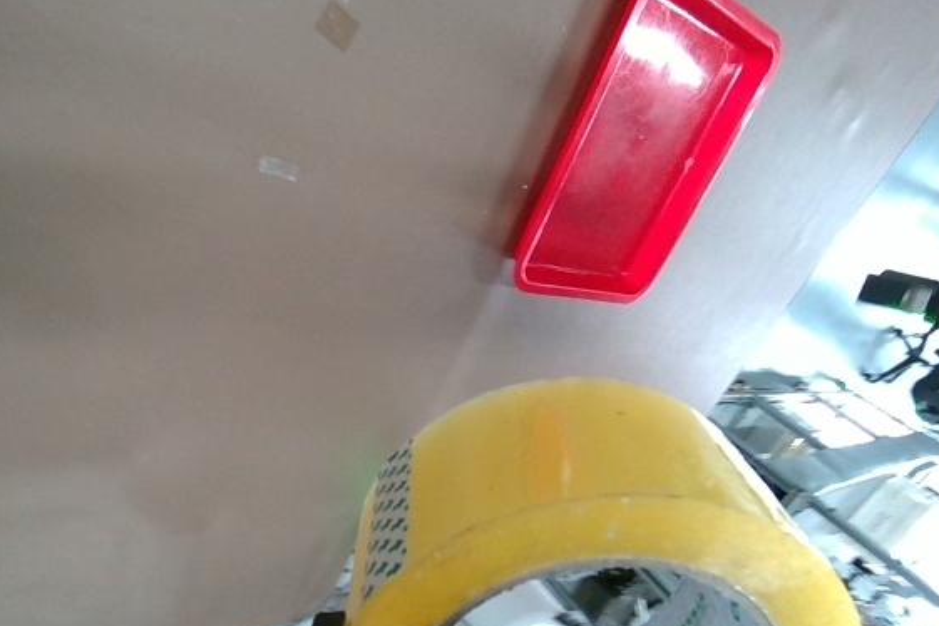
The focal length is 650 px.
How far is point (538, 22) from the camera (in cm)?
57.7
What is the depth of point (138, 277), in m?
0.514
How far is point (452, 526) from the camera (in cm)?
11.8
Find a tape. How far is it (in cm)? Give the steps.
Pixel: (559, 476)
Opposite edges: (351, 589), (842, 587)
Span in pixels = sqrt((842 - 351)^2 + (589 - 587)^2) = 491 px
True span ≈ 9.4 cm
Depth = focal length * true span / span in pixels = 650 * 9.4 / 491 = 12.4 cm
